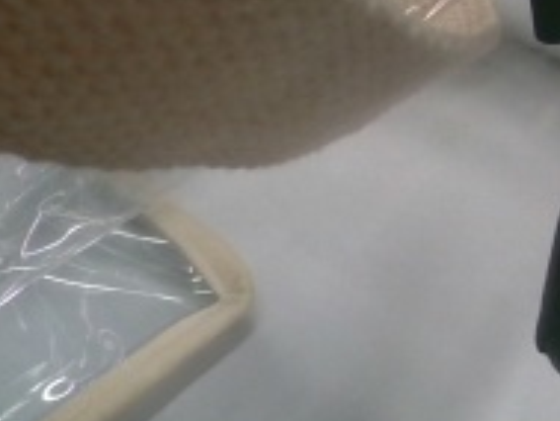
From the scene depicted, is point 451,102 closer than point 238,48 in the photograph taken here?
No

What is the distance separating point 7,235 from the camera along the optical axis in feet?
0.537

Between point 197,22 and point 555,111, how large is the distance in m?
0.292

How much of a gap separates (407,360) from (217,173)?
8.2 centimetres

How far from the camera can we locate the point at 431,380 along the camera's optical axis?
0.177 meters

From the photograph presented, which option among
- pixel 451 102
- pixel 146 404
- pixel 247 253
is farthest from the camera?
pixel 451 102

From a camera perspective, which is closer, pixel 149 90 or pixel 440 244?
pixel 149 90

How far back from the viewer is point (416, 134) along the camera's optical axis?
26.2cm

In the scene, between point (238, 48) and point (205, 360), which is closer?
point (238, 48)

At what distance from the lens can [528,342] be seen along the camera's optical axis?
7.76 inches

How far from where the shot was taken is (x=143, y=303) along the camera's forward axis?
162mm

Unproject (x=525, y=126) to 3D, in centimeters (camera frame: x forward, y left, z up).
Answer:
(29.0, -10.1, 3.6)

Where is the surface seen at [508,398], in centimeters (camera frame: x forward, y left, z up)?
(18.0, -5.8, -4.9)

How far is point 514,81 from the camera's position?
31.6 centimetres

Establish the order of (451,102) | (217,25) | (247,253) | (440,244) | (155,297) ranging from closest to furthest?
(217,25), (155,297), (247,253), (440,244), (451,102)

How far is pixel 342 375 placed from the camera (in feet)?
0.557

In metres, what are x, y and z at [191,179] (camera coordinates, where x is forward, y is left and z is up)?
(0.208, 0.030, 0.010)

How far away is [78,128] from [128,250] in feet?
0.421

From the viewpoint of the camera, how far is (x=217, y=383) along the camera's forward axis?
157 mm

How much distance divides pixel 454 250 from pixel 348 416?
77 mm

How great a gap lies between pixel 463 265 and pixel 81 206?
120 mm

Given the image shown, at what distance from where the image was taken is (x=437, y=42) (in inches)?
2.41

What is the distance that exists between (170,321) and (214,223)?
43 mm
